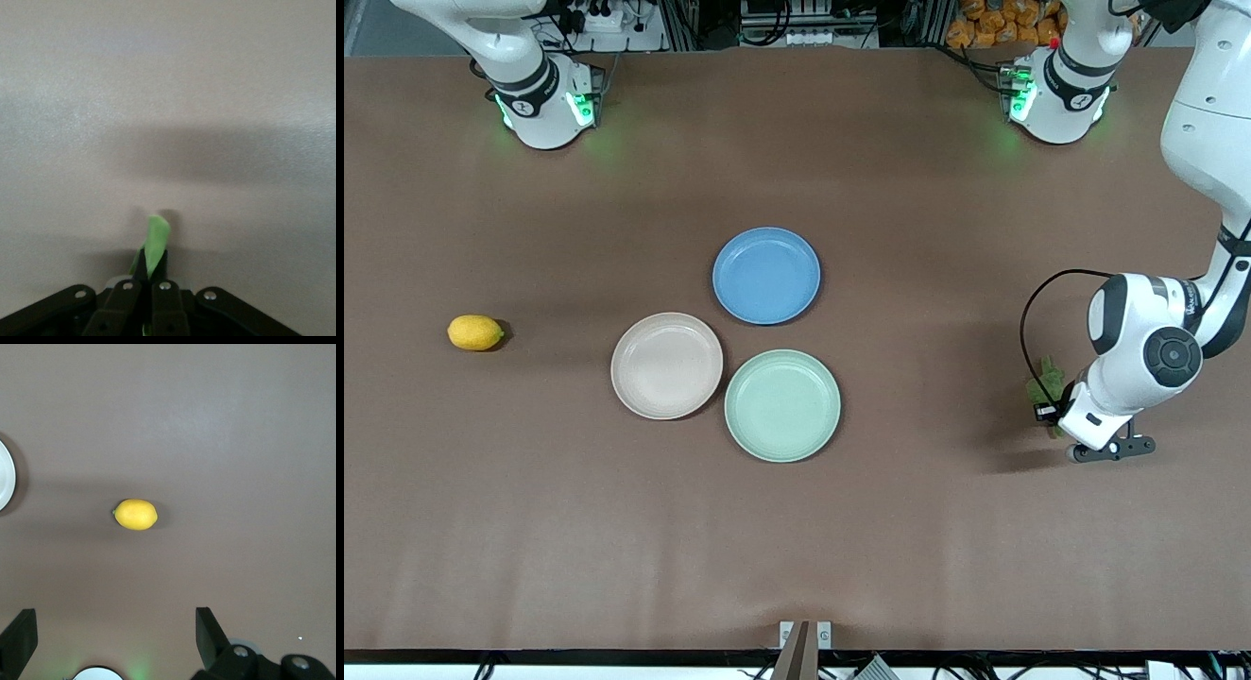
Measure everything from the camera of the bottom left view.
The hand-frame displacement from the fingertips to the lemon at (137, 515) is 1.9 cm right, 1.3 cm up and 37.5 cm forward.
